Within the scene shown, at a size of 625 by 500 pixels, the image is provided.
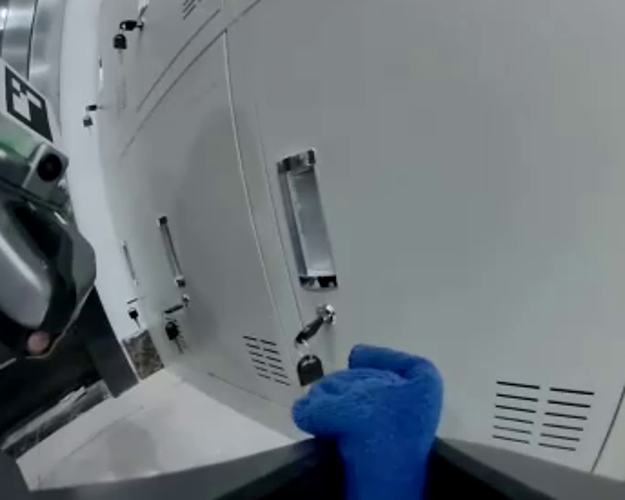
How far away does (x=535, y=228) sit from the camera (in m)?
0.115

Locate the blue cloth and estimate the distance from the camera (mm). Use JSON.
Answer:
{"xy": [386, 426], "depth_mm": 71}

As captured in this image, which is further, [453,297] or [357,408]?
[453,297]

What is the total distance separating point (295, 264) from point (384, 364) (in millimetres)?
152

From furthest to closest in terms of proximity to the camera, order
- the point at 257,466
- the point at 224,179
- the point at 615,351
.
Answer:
the point at 224,179 → the point at 615,351 → the point at 257,466

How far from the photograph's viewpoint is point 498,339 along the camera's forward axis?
13.6 cm

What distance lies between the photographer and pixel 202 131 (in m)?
0.298

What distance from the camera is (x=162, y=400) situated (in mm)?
554

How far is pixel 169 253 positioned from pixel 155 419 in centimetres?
35.9

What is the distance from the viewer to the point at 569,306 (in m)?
0.105

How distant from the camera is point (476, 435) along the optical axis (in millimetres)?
154

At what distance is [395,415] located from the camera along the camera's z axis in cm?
7.2

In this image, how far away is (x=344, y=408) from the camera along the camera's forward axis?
7.9 centimetres

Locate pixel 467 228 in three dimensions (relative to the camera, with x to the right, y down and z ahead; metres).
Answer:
(0.086, -0.015, 0.141)

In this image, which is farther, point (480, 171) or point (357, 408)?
point (480, 171)

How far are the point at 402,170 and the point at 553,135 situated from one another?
0.086 metres

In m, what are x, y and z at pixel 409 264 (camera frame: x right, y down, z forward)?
(0.062, 0.008, 0.170)

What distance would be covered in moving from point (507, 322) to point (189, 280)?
1.330 ft
